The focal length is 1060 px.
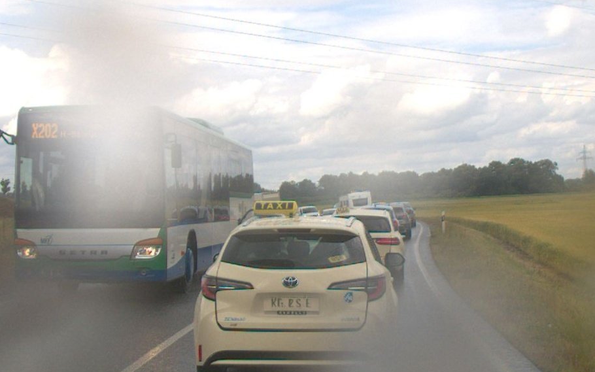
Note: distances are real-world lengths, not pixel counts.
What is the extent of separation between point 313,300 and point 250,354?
0.64 meters

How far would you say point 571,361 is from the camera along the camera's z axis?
34.7ft

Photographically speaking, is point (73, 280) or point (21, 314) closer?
point (21, 314)

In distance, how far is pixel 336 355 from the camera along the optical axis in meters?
8.22

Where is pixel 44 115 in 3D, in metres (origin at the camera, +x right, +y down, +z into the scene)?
(-4.29, -1.14, 18.01)

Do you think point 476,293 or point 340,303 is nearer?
point 340,303

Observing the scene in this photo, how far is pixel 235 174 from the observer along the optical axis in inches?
1049

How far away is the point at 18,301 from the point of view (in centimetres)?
1785

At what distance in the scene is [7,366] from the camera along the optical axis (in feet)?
34.3

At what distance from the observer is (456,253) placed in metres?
31.7

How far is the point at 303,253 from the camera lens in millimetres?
9171

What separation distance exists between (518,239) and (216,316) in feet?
133

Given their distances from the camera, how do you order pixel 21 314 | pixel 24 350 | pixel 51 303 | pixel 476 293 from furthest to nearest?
1. pixel 476 293
2. pixel 51 303
3. pixel 21 314
4. pixel 24 350

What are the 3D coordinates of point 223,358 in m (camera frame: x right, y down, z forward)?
(-0.60, 1.32, 8.45)

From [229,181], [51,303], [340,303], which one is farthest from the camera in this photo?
[229,181]

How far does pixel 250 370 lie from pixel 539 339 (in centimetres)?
519

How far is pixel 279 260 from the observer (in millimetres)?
8352

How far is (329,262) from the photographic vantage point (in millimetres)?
8331

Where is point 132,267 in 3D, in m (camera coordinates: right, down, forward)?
(-2.75, 1.30, 17.65)

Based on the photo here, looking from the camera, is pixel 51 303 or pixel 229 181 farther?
pixel 229 181

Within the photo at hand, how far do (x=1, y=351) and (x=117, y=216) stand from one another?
628 centimetres

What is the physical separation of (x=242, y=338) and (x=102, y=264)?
32.3ft

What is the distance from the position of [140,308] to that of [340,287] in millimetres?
8988
